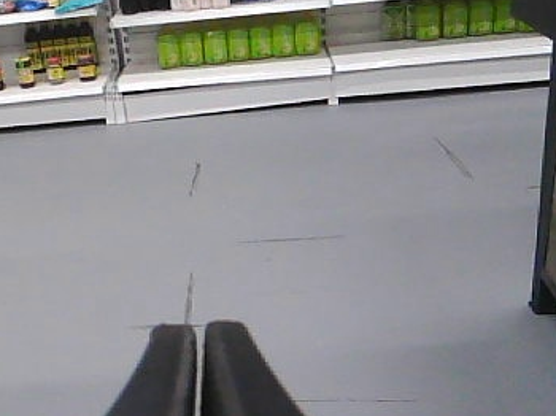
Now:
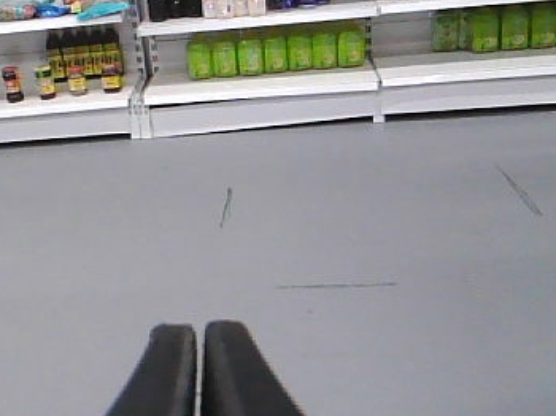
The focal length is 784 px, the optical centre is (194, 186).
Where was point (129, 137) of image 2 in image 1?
[105, 122]
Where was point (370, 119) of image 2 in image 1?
[325, 102]
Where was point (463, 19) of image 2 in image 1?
[408, 10]
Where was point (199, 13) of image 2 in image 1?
[167, 6]
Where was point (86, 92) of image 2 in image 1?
[64, 81]
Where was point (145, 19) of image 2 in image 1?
[117, 13]
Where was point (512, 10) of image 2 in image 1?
[452, 0]
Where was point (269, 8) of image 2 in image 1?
[231, 1]
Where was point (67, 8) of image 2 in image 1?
[45, 3]
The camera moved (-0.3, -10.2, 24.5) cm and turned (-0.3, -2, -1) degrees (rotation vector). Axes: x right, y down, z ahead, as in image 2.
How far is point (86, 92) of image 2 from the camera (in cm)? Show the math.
Match in image 1: (64, 81)
Lens distortion: small
Without the rotation = (64, 81) rotated by (0.3, 2, 1) degrees = (94, 75)
Parallax in y = 75 - 92 = -17 px
Pixels from centre = 75 - 186 = -111 px
Depth = (focal length · move down - pixels from centre · move ahead) / parallax = (784 · (-10.2) - (-111) · 24.5) / (-17) = (-7996.8 - (-2719.5)) / (-17) = -5277.3 / (-17) = 310.4 cm
